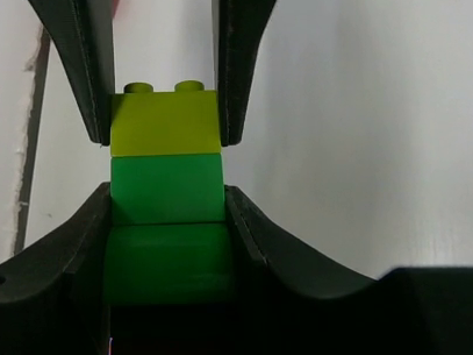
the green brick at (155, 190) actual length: 3.1cm
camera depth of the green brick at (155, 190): 12.7cm
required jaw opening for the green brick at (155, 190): 1.8cm
